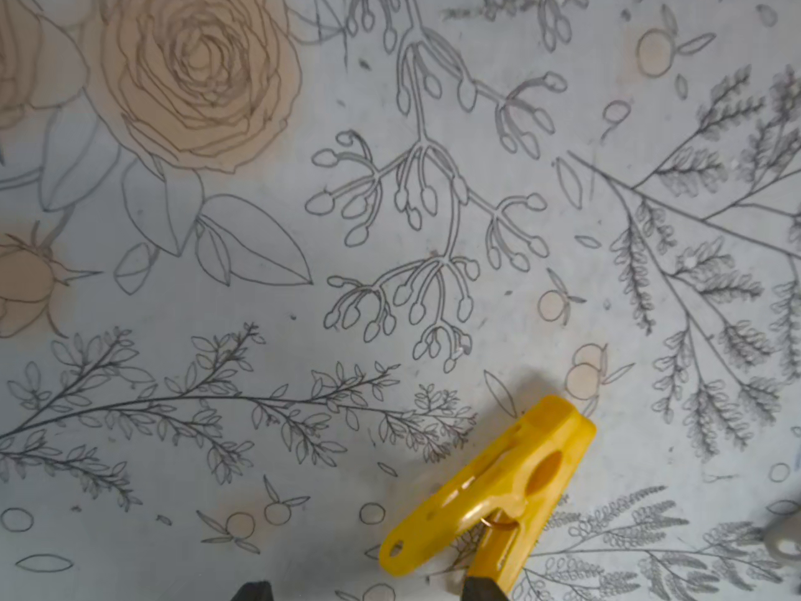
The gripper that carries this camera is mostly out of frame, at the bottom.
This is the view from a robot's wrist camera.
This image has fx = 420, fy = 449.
- Determine how far the end effector tips are from the single yellow clothespin at 502,487.
- Approximately 40 mm.
